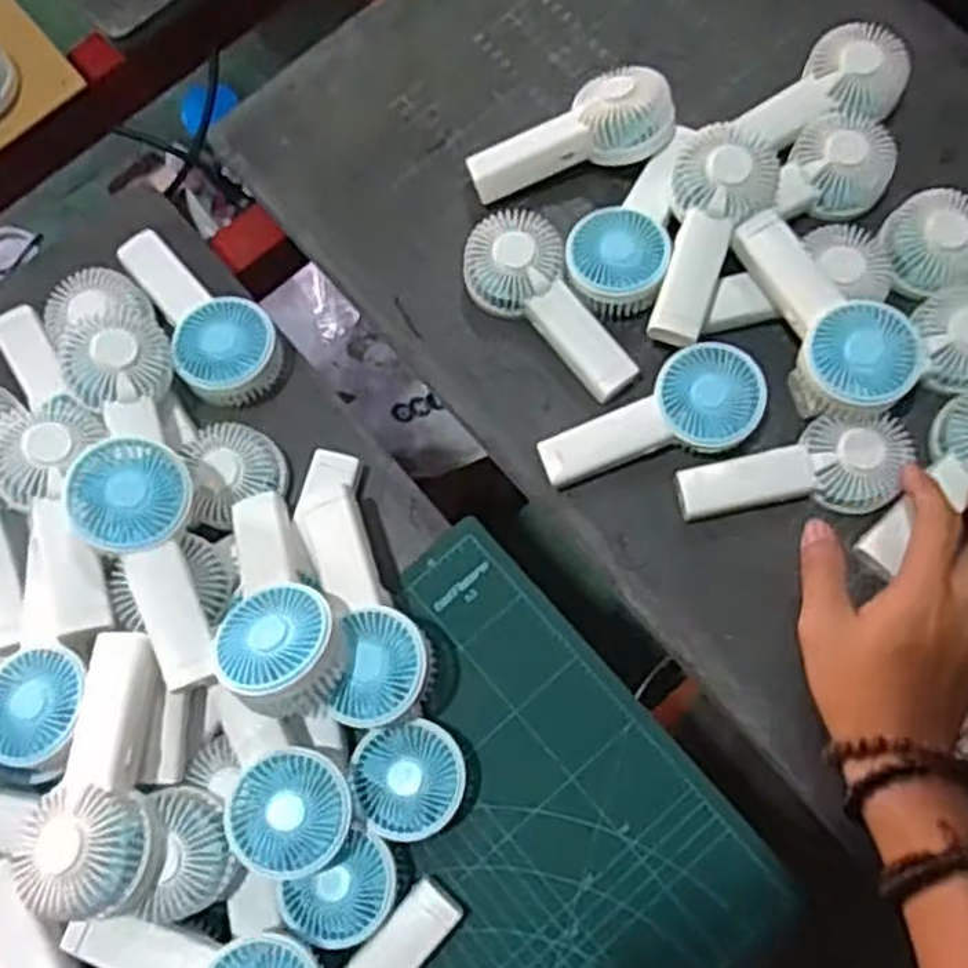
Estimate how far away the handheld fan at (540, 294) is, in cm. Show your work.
Endpoints: (490, 215), (602, 404)
True size ≈ 14.1 cm
Size in pixels = sqrt((602 - 490)^2 + (404 - 215)^2) = 220 px
Focal length ≈ 930 px
Distance = focal length * true size / size in pixels = 930 * 14.1 / 220 = 59.6 cm
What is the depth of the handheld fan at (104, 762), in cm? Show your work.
Endpoints: (148, 639), (37, 917)
True size ≈ 15.3 cm
Size in pixels = sqrt((148 - 37)^2 + (917 - 639)^2) = 299 px
Distance = focal length * true size / size in pixels = 930 * 15.3 / 299 = 47.6 cm
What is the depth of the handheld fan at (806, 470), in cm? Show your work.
Endpoints: (680, 470), (913, 459)
True size ≈ 14.2 cm
Size in pixels = sqrt((913 - 680)^2 + (470 - 459)^2) = 233 px
Distance = focal length * true size / size in pixels = 930 * 14.2 / 233 = 56.7 cm
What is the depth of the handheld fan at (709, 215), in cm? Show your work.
Endpoints: (726, 123), (685, 346)
True size ≈ 14.0 cm
Size in pixels = sqrt((726 - 685)^2 + (346 - 123)^2) = 227 px
Distance = focal length * true size / size in pixels = 930 * 14.0 / 227 = 57.4 cm
